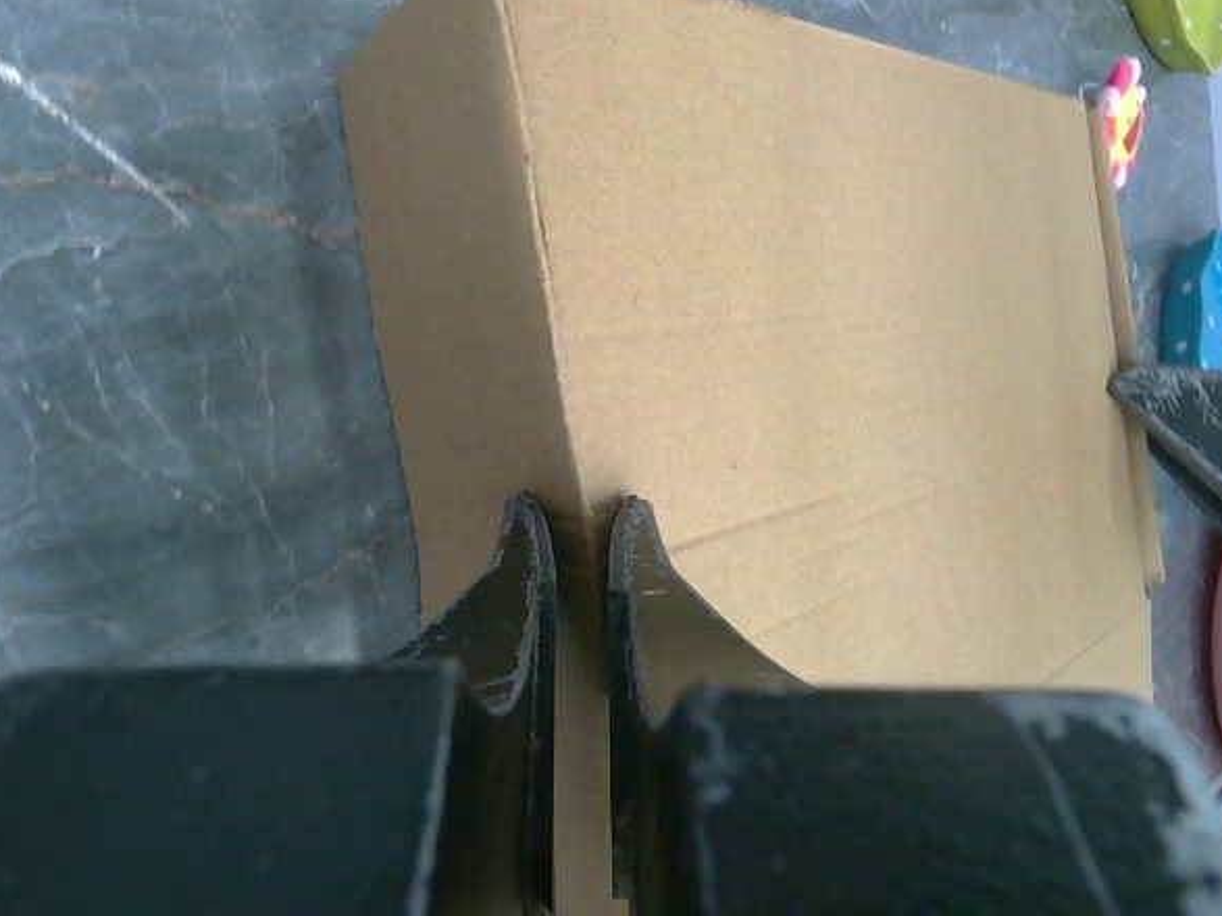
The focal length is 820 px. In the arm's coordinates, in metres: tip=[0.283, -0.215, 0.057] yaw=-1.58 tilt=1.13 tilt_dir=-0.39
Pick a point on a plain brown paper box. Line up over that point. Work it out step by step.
Plain brown paper box: at (750, 269)
Where the gripper would land: (454, 519)
Offset right in the image ≈ 0.031 m
Offset up in the image ≈ 0.050 m
Image right, in the arm's axes = (cos(yaw), sin(yaw)) = (cos(-1.58), sin(-1.58)) = (-0.009, -1.000)
Image up, in the arm's axes = (-sin(yaw), cos(yaw)) = (1.000, -0.009)
Move = offset right · image right + offset up · image up = 0.031 · (-0.009, -1.000) + 0.050 · (1.000, -0.009) = (0.050, -0.031) m
Target = tip + move = (0.283, -0.215) + (0.050, -0.031) = (0.333, -0.246) m
Length of the move = √(0.050² + (-0.031)²) = 0.059 m
Already lined up (within 0.02 m)? 0.059 ≥ 0.02, so no
